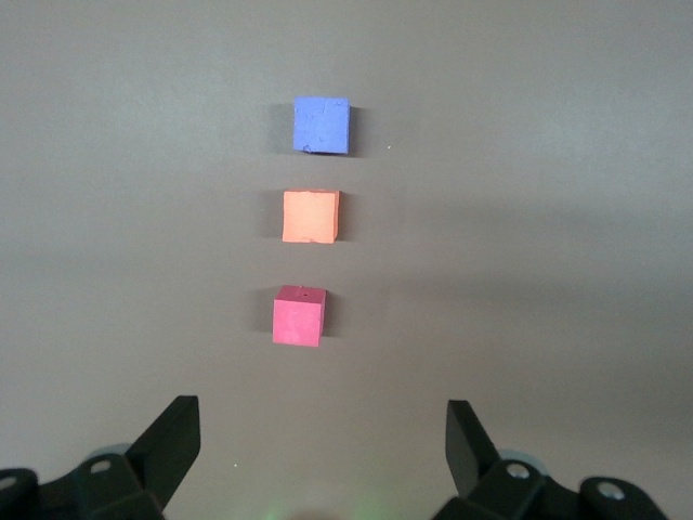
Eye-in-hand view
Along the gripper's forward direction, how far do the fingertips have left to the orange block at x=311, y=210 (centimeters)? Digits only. 34.3
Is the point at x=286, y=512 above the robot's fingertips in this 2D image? no
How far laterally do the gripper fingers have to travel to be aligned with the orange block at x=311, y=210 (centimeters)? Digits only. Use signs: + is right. -3.6
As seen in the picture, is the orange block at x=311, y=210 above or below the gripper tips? above
